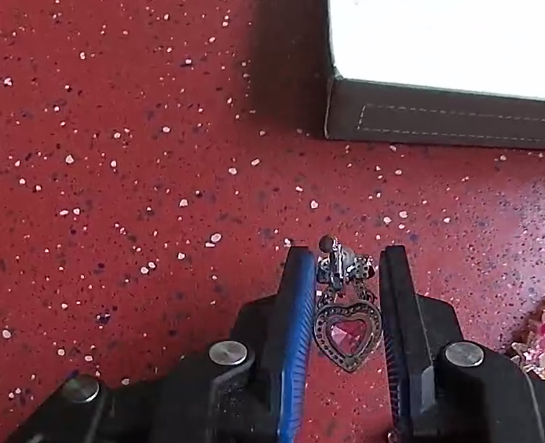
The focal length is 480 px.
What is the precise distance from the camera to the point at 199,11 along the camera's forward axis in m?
0.227

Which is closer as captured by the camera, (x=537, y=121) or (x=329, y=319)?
(x=329, y=319)

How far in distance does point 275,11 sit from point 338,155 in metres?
0.092

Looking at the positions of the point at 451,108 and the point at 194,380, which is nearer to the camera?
the point at 194,380

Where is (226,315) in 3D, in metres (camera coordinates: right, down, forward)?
(-0.016, 0.031, 0.160)

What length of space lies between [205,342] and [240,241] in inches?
1.50

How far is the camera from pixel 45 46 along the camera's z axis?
0.218 m

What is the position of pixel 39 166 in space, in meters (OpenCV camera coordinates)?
(-0.098, -0.019, 0.186)

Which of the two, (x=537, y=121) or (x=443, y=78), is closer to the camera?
(x=537, y=121)

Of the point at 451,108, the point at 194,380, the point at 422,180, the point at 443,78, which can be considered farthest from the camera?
the point at 443,78

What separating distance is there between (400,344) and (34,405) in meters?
0.130

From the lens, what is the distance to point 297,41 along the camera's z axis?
0.710 ft

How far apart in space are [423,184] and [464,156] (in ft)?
0.077

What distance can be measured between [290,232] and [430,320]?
0.088 m

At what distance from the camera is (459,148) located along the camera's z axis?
187 millimetres

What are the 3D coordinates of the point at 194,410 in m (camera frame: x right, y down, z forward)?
(-0.012, 0.029, 0.069)

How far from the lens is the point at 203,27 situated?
221 mm

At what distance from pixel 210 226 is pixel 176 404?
0.354 feet

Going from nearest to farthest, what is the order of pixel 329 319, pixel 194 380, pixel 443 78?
pixel 194 380
pixel 329 319
pixel 443 78

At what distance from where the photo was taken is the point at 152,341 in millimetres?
156

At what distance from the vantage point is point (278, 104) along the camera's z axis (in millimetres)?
199

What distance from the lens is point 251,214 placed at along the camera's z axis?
176 mm

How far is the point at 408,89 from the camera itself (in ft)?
0.505
